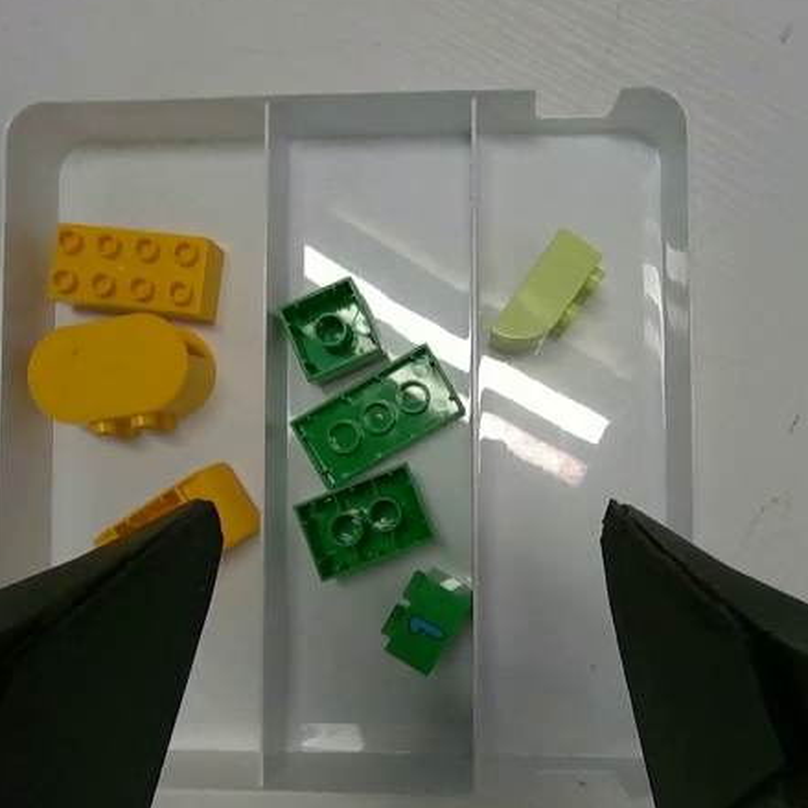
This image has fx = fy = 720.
Euclidean distance to the shallow white plastic tray @ (429, 197) from fingertips (cm)	19
